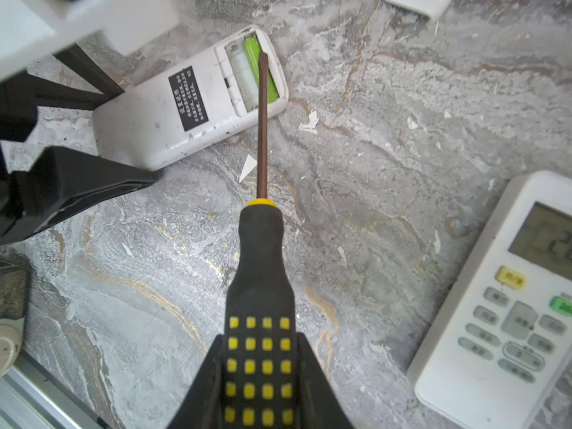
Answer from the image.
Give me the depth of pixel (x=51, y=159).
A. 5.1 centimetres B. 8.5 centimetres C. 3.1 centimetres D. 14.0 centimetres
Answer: B
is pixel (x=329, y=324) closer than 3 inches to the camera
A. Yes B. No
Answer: B
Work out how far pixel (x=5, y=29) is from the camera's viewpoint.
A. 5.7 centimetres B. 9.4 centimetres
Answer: A
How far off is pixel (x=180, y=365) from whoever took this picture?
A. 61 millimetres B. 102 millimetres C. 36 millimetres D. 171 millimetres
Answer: D
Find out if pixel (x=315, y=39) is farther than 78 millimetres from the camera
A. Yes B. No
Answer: A
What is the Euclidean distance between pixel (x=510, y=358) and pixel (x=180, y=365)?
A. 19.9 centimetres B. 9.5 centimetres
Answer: A
